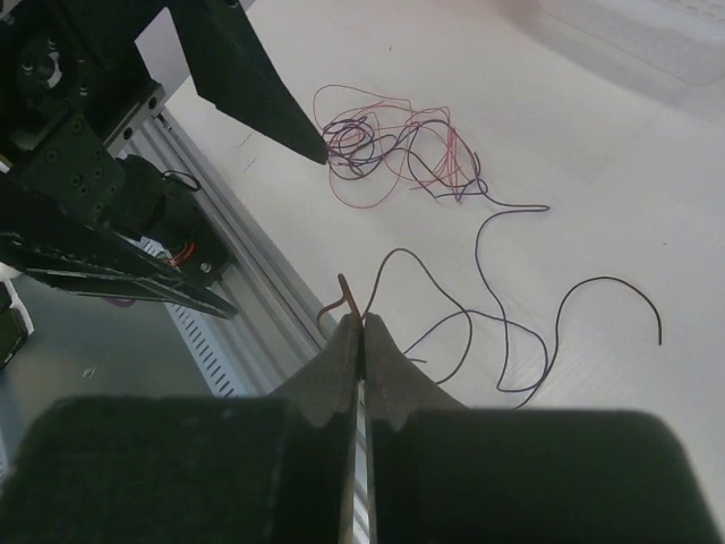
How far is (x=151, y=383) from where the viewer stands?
0.555 meters

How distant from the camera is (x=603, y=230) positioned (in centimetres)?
38.7

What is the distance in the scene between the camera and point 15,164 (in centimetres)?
15.0

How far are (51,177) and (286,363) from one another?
34.7cm

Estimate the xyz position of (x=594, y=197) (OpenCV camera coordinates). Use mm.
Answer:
(210, -69, 398)

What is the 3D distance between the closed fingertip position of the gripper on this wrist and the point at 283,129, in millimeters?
115

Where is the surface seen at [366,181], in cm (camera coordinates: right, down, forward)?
(0.3, -10.6, 50.6)

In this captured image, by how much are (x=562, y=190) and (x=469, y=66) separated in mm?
189

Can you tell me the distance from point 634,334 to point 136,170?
1.693 ft

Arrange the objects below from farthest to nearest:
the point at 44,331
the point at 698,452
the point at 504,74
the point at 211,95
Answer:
the point at 44,331
the point at 504,74
the point at 698,452
the point at 211,95

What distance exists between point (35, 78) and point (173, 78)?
643mm

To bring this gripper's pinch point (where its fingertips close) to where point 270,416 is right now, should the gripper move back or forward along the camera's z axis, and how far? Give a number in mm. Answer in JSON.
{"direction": "back", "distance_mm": 118}

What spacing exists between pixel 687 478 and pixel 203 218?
610 mm

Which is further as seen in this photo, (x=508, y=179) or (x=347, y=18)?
(x=347, y=18)

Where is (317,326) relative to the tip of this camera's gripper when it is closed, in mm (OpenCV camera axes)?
(-49, 41, 329)

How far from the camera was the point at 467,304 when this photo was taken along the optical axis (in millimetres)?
417

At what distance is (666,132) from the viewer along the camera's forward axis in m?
0.390

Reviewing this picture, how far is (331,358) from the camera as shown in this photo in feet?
0.334

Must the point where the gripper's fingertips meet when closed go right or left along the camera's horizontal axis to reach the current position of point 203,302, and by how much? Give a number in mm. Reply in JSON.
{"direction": "left", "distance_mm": 65}

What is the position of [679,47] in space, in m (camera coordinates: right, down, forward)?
(0.250, -0.179, 0.345)

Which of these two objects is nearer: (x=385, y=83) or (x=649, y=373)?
(x=649, y=373)

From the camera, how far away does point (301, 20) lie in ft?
2.070

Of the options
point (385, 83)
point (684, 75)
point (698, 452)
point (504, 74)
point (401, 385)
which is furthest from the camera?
point (385, 83)

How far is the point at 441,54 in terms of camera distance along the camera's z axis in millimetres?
514

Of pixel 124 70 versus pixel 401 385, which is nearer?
pixel 401 385

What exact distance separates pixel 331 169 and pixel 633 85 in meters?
0.324

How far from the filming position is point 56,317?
67.3 centimetres
